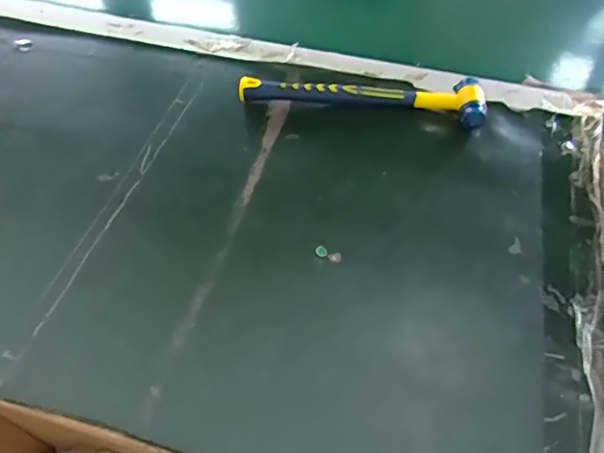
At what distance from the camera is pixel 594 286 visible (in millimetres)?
407

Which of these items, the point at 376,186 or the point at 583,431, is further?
the point at 376,186

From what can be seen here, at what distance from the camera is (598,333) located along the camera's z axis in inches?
15.14

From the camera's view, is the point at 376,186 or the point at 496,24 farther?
the point at 496,24

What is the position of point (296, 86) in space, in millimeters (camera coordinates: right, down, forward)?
(-5, -141, 522)

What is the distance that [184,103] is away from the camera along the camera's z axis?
0.536 m

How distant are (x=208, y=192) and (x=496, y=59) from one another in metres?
1.298

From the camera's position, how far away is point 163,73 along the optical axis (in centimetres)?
56.5

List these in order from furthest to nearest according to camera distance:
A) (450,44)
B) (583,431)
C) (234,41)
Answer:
(450,44)
(234,41)
(583,431)

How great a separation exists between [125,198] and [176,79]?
170mm

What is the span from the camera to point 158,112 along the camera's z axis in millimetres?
526

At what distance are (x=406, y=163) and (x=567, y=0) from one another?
36.30 inches

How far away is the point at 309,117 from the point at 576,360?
317 millimetres

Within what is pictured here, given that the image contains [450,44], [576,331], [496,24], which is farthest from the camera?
[450,44]

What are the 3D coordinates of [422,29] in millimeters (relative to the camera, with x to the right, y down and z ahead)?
(384, -625, 1640)

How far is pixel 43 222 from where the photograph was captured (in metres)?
0.445

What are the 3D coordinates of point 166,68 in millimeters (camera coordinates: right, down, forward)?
(-150, -175, 572)

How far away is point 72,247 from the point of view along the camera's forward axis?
1.418 feet

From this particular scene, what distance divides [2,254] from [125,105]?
0.191 m

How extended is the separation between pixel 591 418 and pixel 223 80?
0.453 meters

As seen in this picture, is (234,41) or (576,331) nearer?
(576,331)

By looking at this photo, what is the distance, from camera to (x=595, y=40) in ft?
3.686

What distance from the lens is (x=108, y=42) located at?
598 millimetres
